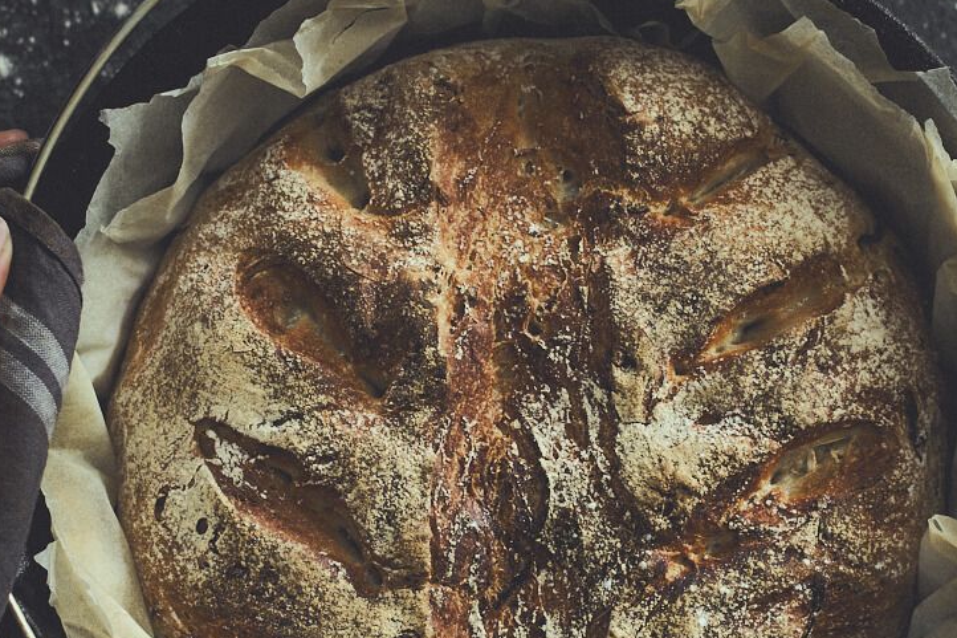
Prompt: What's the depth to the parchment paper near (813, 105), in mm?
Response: 611

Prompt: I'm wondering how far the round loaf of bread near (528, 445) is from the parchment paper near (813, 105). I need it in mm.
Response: 141

